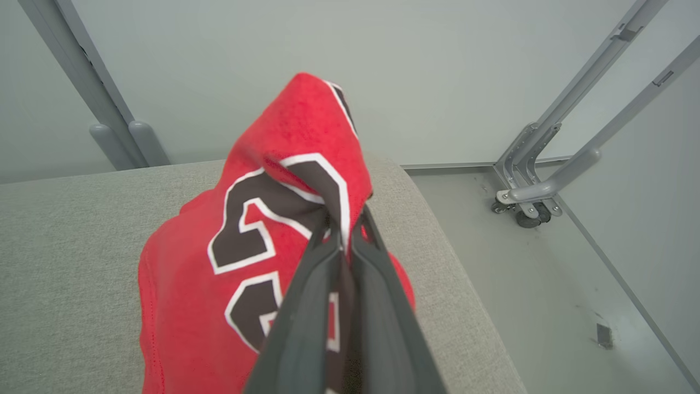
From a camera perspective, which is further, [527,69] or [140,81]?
[527,69]

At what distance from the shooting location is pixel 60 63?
399 millimetres

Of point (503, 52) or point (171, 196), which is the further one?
point (503, 52)

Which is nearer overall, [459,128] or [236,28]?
[236,28]

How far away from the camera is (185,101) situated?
0.51 m

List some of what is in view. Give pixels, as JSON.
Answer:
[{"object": "red jersey", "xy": [295, 126]}]

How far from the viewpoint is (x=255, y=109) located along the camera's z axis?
557mm

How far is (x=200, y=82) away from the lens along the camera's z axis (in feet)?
1.60

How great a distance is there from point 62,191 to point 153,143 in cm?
30.3

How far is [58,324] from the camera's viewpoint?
7.70 inches

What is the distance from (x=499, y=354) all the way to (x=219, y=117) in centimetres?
59.8

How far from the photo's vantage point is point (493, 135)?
0.84 meters

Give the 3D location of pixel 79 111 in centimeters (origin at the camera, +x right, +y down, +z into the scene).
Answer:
(-48.8, -14.6, 45.8)

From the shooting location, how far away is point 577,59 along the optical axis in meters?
0.68

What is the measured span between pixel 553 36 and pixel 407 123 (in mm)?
385

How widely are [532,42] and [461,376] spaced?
71.5cm

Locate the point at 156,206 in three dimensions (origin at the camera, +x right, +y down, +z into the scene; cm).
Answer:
(-20.6, 1.4, 28.0)

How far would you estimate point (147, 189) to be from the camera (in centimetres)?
29.6
